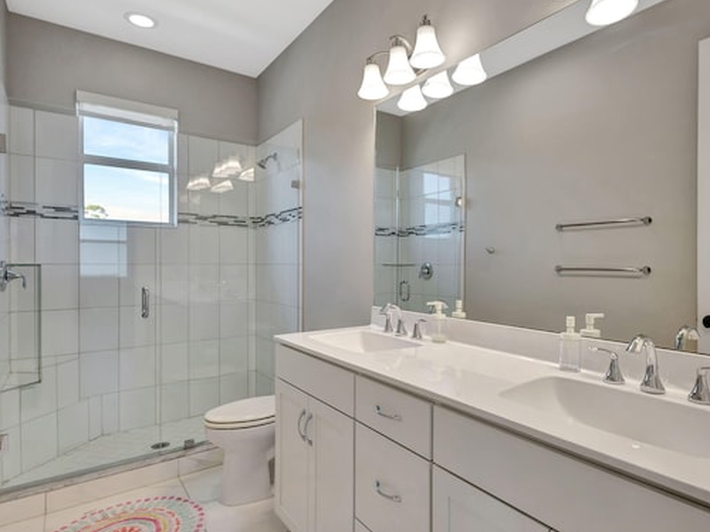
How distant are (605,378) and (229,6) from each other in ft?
8.52

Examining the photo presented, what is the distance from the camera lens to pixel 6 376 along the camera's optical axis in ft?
8.04

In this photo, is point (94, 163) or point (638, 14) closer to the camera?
point (638, 14)

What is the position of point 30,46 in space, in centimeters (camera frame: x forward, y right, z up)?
(265, -189, 130)

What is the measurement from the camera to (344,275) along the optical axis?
230 cm

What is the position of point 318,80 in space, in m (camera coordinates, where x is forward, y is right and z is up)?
(2.50, -0.21, 1.09)

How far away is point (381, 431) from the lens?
46.6 inches

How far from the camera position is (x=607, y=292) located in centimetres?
115

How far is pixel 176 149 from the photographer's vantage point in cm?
306

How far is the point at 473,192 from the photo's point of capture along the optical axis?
1572 millimetres

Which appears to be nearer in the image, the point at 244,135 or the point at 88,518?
the point at 88,518

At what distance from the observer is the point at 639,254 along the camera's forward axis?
3.50 ft

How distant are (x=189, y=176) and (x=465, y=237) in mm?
2230

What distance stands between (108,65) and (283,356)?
2.35 meters

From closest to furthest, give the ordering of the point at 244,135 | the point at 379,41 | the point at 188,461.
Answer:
the point at 379,41, the point at 188,461, the point at 244,135

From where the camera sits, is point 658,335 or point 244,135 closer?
point 658,335

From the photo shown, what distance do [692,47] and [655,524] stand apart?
41.7 inches

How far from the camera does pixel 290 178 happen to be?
111 inches

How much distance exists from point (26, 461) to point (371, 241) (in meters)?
2.19

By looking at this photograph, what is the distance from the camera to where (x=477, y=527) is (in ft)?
2.89

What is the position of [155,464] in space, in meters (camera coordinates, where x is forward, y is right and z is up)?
(2.39, -1.04, -1.05)

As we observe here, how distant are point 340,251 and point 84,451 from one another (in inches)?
73.6

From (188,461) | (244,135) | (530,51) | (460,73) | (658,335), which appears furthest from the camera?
(244,135)
